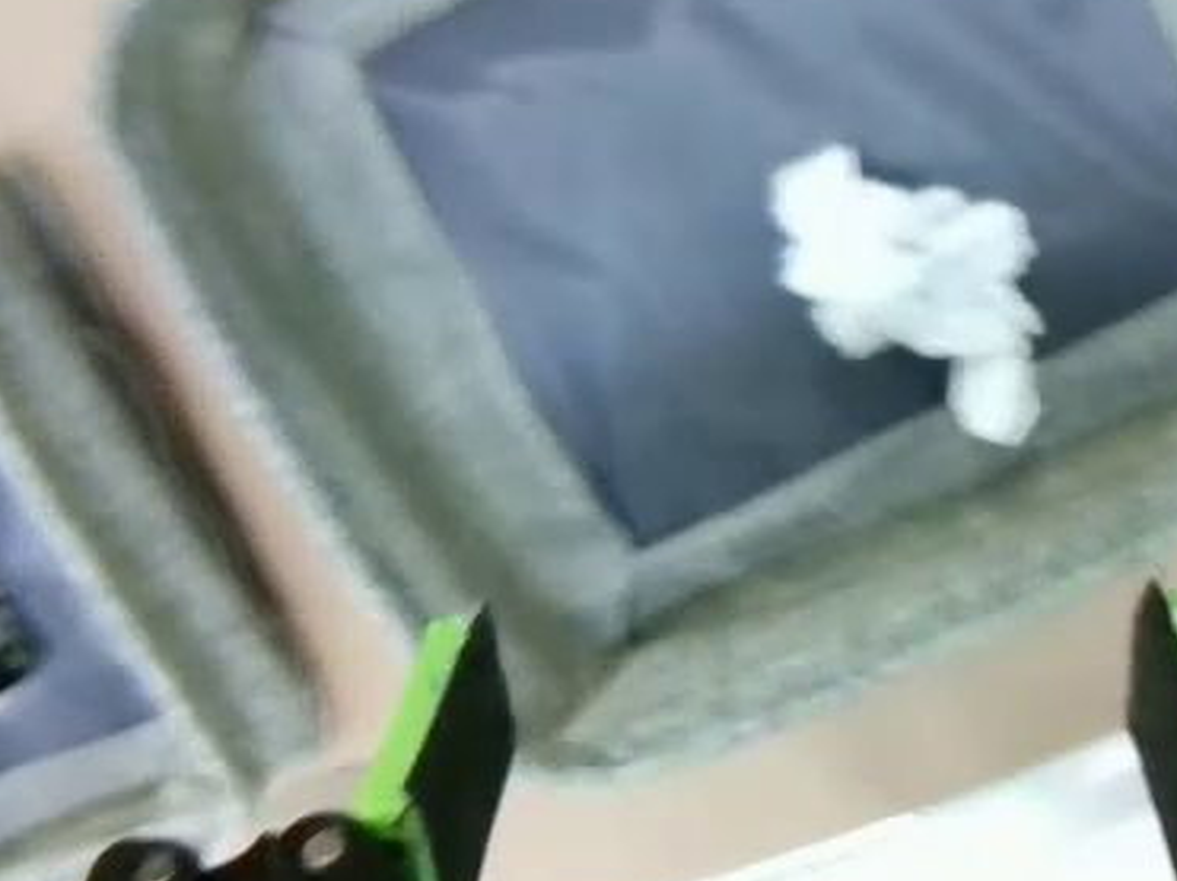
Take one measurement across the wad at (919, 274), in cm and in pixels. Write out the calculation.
Actual size ~ 7.8 cm
Edges: (771, 179), (1031, 346)
Size in pixels = sqrt((1031 - 771)**2 + (346 - 179)**2) = 309 px
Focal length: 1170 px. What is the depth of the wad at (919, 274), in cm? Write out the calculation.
Distance = focal length * actual size / size in pixels = 1170 * 7.8 / 309 = 29.5 cm
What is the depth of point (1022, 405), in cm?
29.0
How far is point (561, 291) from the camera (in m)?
0.322
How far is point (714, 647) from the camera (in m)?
0.300
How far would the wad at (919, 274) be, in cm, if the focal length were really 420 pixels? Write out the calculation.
Distance = focal length * actual size / size in pixels = 420 * 7.8 / 309 = 10.6 cm
